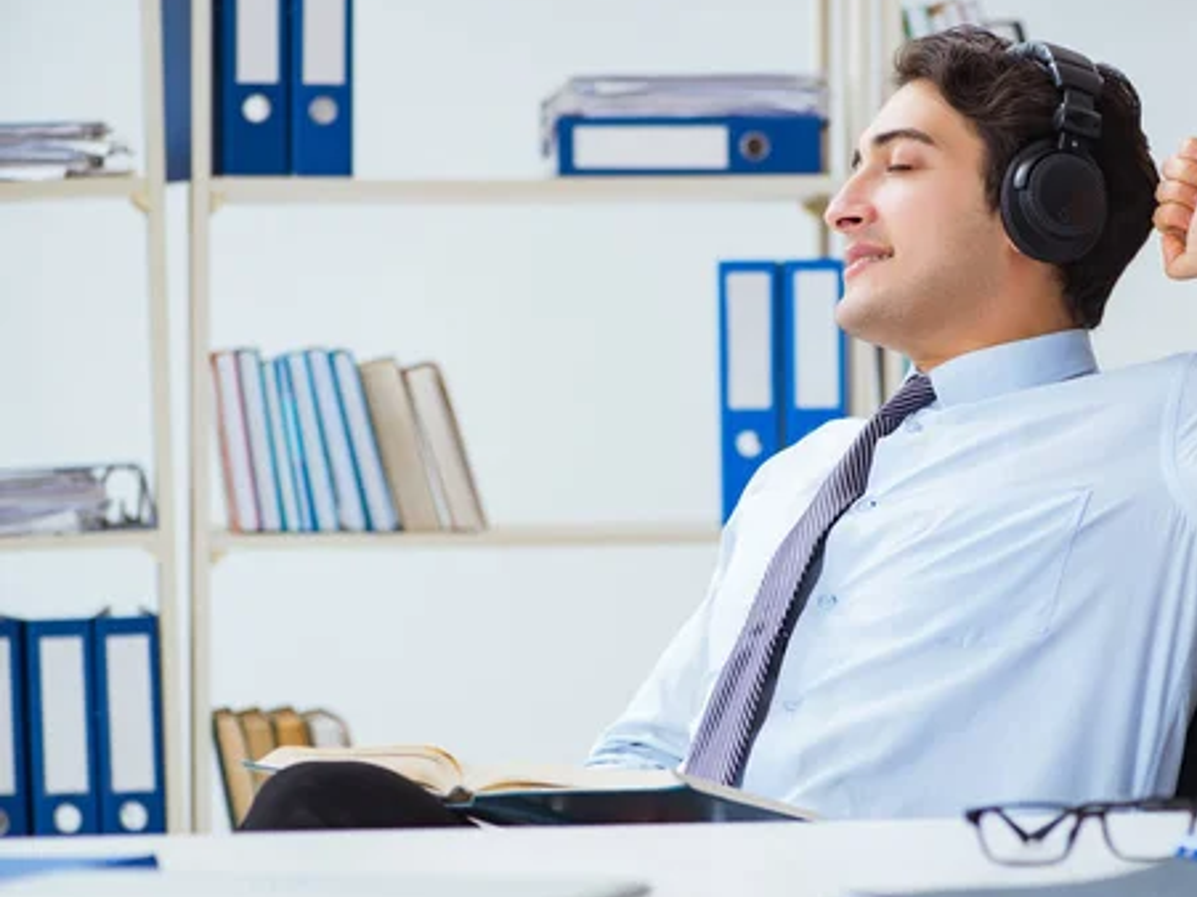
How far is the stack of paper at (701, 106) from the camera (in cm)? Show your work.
Edge pixels: (541, 118), (824, 80)
Physical size: about 31.4 cm
Size in pixels = sqrt((824 - 541)^2 + (118 - 80)^2) = 286 px
Focal length: about 3810 px
Distance from the camera = focal length * physical size / size in pixels = 3810 * 31.4 / 286 = 418.3 cm
